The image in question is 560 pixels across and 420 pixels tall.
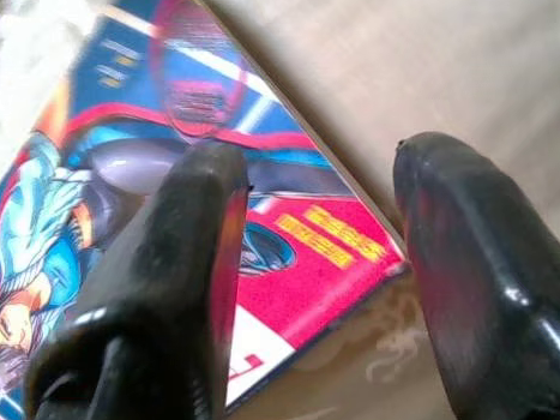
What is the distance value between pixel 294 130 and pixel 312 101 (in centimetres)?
1.6

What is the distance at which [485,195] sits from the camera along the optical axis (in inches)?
2.60

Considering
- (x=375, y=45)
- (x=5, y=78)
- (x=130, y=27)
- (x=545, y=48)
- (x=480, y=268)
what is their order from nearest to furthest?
(x=480, y=268) < (x=545, y=48) < (x=375, y=45) < (x=130, y=27) < (x=5, y=78)

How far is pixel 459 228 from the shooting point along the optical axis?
6.6 centimetres

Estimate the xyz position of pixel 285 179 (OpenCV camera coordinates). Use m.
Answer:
(0.002, -0.010, 0.166)

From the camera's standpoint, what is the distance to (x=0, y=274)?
23.0cm

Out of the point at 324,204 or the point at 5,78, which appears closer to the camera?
the point at 324,204

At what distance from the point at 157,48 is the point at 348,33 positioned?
0.07 metres

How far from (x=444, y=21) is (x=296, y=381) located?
134mm

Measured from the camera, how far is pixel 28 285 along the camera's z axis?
22.0 centimetres

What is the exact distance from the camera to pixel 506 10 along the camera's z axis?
14.8 centimetres

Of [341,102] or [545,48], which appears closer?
[545,48]

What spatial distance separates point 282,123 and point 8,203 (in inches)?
5.62

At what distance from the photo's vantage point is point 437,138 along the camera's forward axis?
97 mm

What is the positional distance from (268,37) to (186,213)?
13.3cm

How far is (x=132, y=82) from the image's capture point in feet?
0.65

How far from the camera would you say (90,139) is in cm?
20.7

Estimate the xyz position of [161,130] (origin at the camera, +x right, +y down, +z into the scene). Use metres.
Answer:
(-0.046, -0.031, 0.192)

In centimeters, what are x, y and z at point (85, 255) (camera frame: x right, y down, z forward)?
(-8.1, 1.9, 20.6)

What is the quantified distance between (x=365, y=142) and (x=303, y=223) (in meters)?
0.04

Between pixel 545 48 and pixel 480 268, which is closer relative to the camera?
pixel 480 268

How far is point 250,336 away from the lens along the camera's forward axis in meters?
0.17

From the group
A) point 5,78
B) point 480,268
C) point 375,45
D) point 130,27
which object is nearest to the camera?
point 480,268
